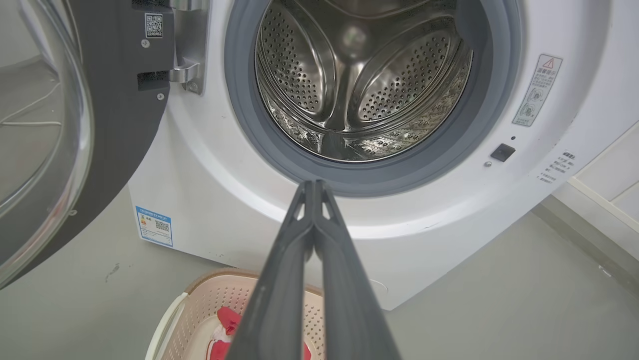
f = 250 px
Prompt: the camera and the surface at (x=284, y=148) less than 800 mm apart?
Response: yes

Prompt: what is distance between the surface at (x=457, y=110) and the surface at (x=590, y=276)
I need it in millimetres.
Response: 1385 mm

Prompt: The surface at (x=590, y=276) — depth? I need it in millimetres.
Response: 1058 mm

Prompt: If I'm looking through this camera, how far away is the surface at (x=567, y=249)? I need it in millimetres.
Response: 1167 mm

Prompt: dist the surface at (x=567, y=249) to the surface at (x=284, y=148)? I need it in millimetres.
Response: 1566 mm

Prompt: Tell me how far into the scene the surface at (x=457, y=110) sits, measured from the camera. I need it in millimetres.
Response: 355 mm

